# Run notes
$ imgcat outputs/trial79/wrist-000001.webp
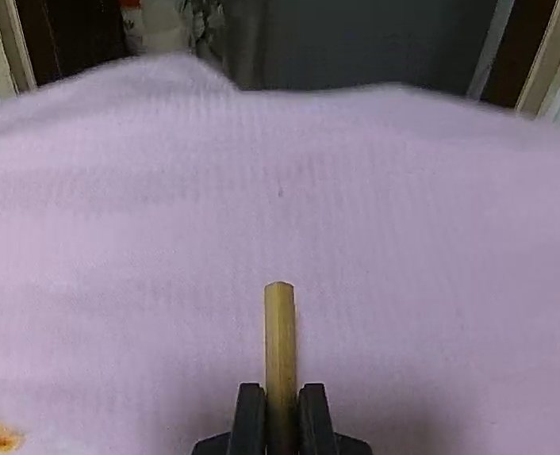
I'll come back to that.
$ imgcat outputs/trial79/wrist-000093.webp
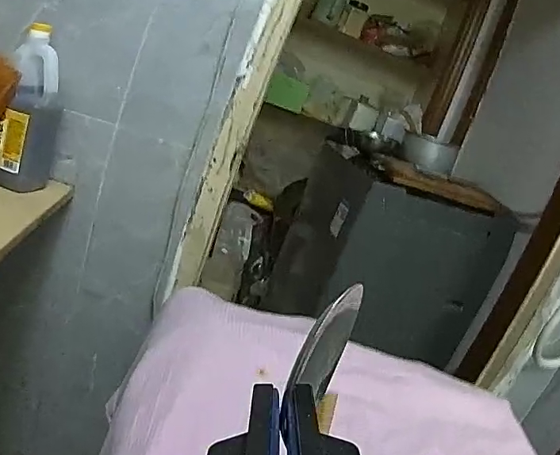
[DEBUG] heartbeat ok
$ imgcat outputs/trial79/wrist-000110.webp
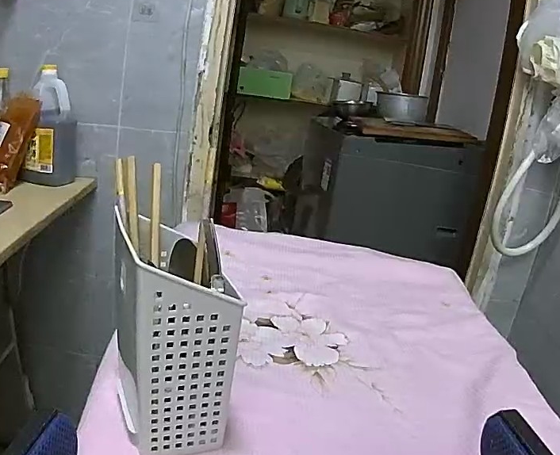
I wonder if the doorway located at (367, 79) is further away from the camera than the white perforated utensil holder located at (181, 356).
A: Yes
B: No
A

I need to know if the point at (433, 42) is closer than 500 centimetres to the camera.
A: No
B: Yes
B

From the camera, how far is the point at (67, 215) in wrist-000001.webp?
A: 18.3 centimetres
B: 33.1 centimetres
A

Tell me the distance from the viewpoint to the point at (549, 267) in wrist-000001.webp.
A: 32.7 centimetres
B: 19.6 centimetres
B

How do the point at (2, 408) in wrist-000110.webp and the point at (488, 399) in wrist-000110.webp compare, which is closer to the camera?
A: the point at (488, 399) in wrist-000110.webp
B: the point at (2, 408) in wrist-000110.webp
A

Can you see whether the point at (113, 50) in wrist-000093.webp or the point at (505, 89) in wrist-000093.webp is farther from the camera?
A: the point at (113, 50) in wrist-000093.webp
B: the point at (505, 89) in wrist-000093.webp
B

